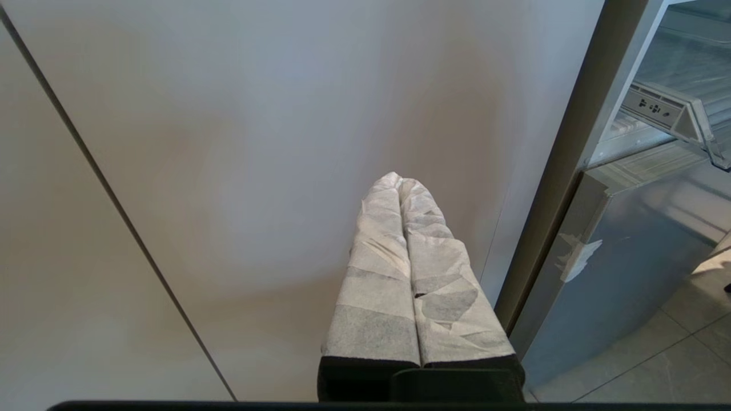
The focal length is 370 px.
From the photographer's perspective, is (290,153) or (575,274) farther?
(575,274)

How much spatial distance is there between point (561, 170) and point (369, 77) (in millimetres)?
382

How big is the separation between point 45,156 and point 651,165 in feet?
2.40

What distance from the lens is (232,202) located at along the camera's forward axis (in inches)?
14.70

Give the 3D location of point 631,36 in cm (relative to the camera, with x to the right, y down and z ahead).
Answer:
(31.1, -20.1, 43.3)

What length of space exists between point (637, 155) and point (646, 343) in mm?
912

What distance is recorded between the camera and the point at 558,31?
1.329 ft

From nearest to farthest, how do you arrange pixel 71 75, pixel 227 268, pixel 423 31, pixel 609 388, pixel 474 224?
pixel 71 75 → pixel 423 31 → pixel 227 268 → pixel 474 224 → pixel 609 388

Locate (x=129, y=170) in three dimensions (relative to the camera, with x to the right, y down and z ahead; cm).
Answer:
(-19.9, -3.2, 31.2)

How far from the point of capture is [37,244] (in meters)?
0.32

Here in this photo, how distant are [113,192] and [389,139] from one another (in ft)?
0.87

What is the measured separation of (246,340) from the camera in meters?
0.53

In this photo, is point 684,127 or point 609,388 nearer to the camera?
point 684,127

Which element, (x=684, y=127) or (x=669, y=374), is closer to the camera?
(x=684, y=127)

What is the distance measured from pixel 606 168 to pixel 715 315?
3.773ft

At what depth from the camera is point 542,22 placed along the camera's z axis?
1.274 feet

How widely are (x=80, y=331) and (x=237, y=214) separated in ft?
0.71

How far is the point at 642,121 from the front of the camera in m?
0.53

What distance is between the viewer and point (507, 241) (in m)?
0.65

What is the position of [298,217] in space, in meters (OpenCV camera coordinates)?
(-0.075, 0.010, 0.420)

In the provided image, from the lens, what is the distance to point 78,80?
10.18 inches

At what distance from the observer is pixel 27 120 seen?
0.26m

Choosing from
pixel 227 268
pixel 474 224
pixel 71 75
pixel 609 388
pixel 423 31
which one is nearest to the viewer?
pixel 71 75
